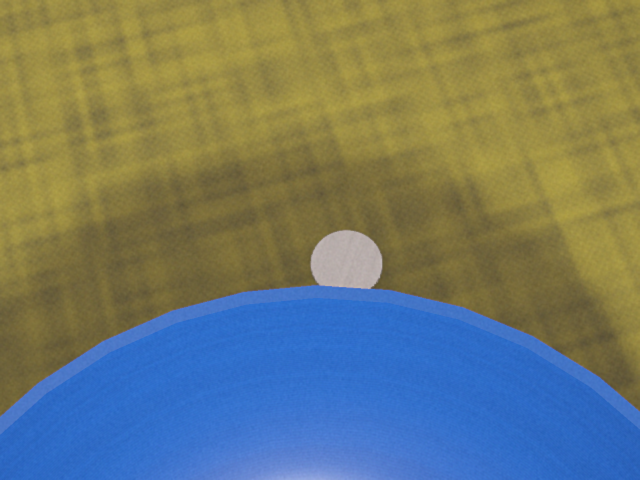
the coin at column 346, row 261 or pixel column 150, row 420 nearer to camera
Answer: pixel column 150, row 420
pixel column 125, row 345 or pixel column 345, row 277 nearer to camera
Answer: pixel column 125, row 345
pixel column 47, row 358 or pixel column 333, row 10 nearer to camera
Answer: pixel column 47, row 358
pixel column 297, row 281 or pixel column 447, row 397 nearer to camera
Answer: pixel column 447, row 397
